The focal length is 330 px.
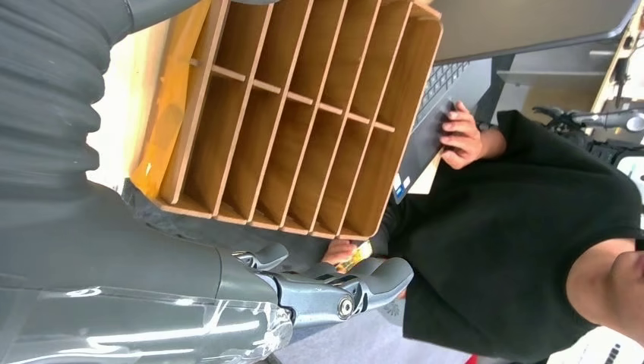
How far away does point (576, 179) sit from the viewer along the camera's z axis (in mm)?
550

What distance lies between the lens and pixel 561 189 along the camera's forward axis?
551 millimetres

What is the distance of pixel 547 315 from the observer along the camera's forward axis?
52.3 centimetres

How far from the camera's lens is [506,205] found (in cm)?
57.6

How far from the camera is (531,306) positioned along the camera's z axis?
1.742 feet

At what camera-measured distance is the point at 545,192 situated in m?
0.558

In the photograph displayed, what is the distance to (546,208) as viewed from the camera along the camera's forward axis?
1.804 ft

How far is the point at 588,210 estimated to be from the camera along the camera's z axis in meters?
0.527

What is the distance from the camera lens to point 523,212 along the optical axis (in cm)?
56.2
